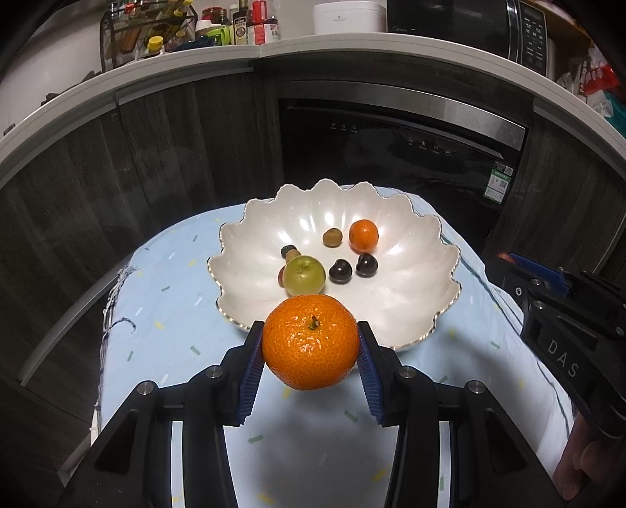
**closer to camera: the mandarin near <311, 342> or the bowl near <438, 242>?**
The mandarin.

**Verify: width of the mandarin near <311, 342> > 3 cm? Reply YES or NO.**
YES.

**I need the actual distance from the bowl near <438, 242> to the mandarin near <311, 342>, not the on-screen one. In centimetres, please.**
24.7 cm.

